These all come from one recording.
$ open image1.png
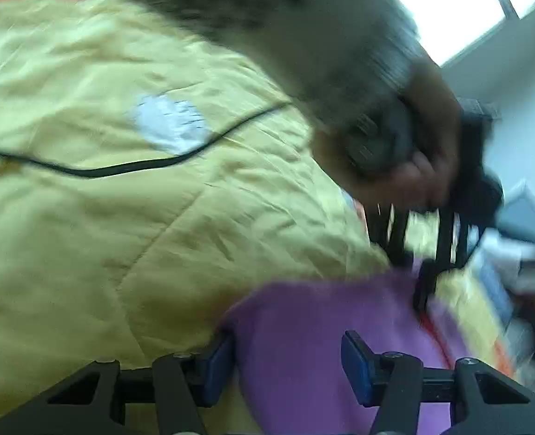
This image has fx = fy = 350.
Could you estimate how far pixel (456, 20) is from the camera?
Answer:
It's about 196.0 centimetres away.
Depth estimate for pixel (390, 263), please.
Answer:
About 30.0 centimetres.
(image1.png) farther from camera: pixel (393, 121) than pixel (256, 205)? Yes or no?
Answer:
No
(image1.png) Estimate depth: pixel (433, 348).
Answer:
Roughly 26.8 centimetres.
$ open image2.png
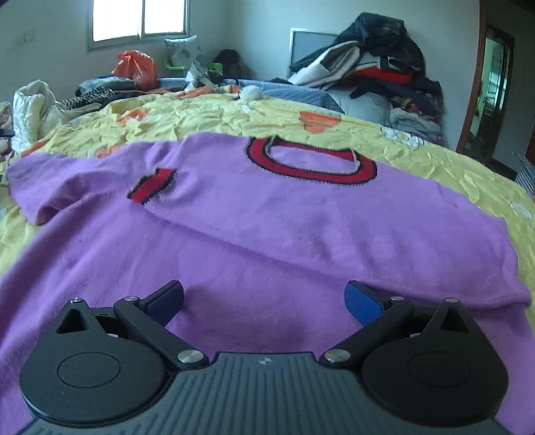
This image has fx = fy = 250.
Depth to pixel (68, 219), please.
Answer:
Approximately 18.0 centimetres.
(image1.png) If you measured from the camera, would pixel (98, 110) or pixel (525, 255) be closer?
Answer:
Pixel (98, 110) is in front.
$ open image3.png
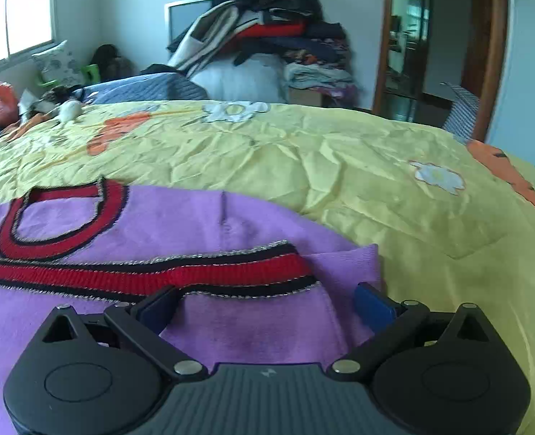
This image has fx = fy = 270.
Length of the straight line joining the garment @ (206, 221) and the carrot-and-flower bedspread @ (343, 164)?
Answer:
Straight line: 14.3 centimetres.
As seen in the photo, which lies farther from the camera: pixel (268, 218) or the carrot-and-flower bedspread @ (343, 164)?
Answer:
the carrot-and-flower bedspread @ (343, 164)
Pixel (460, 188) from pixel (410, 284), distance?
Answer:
I'd say 15.6 centimetres.
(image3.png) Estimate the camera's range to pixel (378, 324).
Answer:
Depth: 9.7 centimetres.
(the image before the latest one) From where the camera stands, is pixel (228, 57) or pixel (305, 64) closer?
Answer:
Looks like pixel (305, 64).
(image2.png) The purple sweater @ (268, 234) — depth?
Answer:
Its depth is about 19.1 centimetres.
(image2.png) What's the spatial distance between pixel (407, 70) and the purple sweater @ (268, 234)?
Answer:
Roughly 177.7 centimetres in a straight line.
